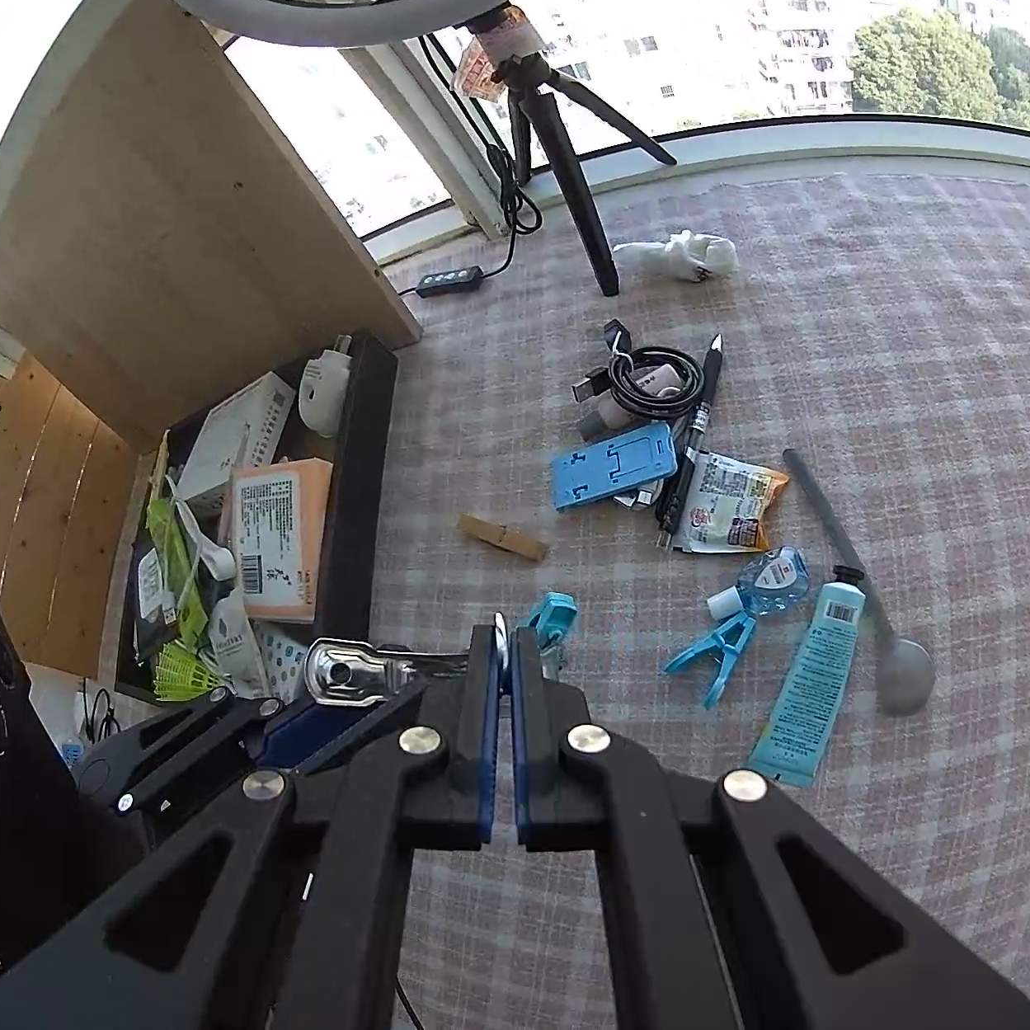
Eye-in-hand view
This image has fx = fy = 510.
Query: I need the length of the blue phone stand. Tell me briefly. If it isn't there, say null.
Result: Looks like 0.080m.
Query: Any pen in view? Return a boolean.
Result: True
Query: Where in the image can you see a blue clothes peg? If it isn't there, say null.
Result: 732,636
